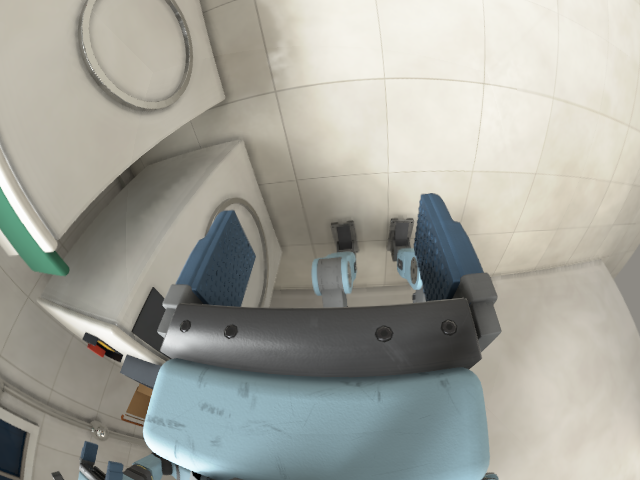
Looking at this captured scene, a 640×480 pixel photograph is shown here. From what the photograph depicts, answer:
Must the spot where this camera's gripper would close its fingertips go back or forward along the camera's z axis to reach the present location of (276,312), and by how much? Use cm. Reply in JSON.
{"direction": "back", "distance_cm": 6.2}

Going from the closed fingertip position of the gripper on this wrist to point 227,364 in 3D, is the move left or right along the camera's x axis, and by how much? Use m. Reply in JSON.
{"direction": "left", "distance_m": 0.029}

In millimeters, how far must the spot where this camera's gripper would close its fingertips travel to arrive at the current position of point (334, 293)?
687

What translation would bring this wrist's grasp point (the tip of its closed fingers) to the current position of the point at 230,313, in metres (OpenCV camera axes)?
(-0.032, 0.029, -0.061)

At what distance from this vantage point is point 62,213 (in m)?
0.261

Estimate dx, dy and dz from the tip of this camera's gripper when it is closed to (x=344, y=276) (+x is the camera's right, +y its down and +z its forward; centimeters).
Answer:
(7.3, 12.1, 64.0)

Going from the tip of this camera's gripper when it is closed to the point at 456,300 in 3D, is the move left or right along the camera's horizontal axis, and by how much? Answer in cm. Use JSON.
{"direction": "right", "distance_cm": 3.5}

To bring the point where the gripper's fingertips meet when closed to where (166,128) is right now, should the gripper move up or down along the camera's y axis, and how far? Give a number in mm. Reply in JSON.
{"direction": "up", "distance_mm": 298}

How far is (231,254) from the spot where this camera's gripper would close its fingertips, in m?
0.052

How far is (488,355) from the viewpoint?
1.118 m

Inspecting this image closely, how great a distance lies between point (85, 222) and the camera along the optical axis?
2.723 ft

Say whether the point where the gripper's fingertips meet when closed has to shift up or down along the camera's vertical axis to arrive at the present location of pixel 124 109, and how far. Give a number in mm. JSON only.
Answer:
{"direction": "up", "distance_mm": 290}

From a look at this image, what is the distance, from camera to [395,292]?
5.188 feet

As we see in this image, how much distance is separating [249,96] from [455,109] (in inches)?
32.81

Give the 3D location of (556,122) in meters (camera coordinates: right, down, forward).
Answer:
(1.140, -0.566, 0.700)

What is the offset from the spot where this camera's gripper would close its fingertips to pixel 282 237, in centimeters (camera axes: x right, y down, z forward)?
(-21.6, -0.8, 125.2)

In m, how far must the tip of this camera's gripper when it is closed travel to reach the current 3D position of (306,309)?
0.068

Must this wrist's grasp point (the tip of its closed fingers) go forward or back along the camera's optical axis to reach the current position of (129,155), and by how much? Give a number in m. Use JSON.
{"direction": "forward", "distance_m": 0.290}

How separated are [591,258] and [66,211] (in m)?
3.111

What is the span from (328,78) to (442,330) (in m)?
0.961
